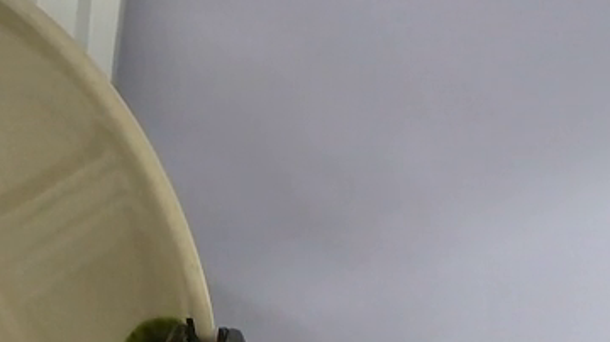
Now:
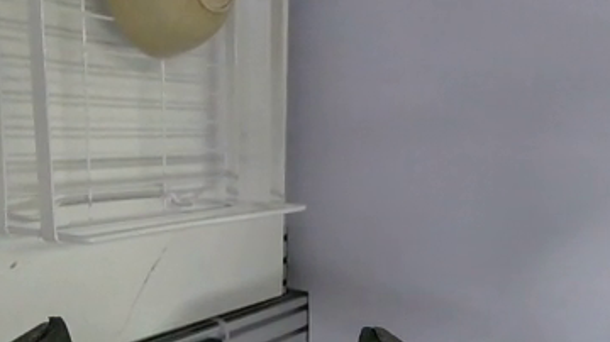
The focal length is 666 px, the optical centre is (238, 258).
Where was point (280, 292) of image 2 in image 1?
hidden
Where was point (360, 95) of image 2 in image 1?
[203, 24]
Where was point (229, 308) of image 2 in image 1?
hidden
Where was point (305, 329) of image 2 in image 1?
hidden
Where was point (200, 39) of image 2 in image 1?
out of view
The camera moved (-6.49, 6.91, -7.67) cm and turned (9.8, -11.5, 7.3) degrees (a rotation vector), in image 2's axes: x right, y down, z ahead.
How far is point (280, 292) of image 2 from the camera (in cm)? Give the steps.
Match in image 1: hidden, so can't triangulate
Depth ≈ 84.4 cm
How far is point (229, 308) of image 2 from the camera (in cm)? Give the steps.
Match in image 1: hidden, so can't triangulate
Depth ≈ 76.0 cm
